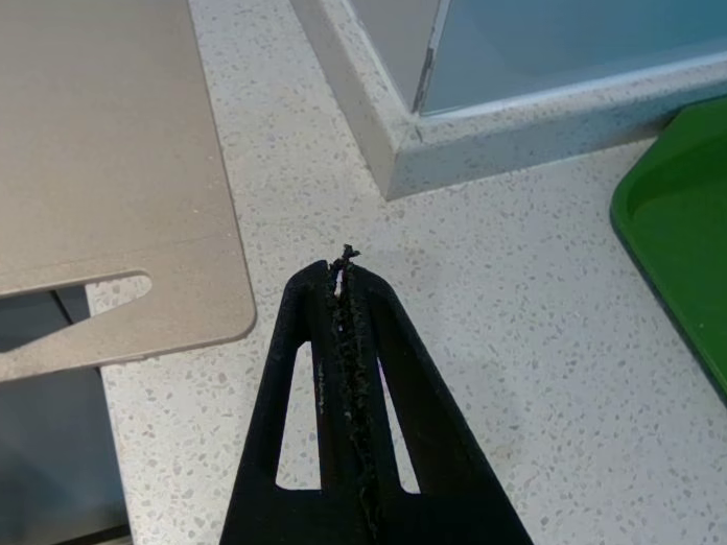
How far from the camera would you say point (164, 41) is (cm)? Roughly 48.6 cm.
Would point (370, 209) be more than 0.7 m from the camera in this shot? No.
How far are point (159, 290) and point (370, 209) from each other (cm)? Roughly 14.3 cm.
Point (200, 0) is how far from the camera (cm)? Roughly 51.5 cm.
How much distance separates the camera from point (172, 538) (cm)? Roughly 31.6 cm.
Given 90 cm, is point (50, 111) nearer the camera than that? Yes.
